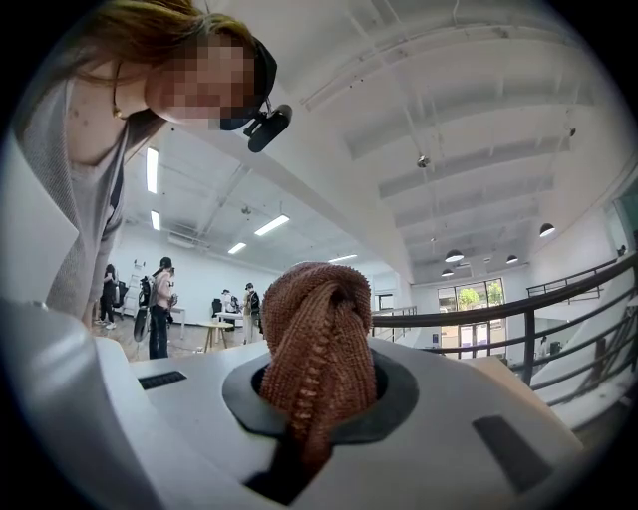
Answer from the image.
nearer of the point at (x=419, y=250) and the point at (x=239, y=208): the point at (x=239, y=208)
range the point at (x=445, y=217) to the point at (x=203, y=344): 8.06 meters
camera depth of the point at (x=386, y=131): 2.00 meters
distance from camera to the point at (x=445, y=217): 3.87 meters
the point at (x=203, y=344) z distance from camera: 3.25 meters
the point at (x=303, y=163) distance to camera: 1.37 meters
lens-to-point at (x=359, y=225) distance: 2.19 meters
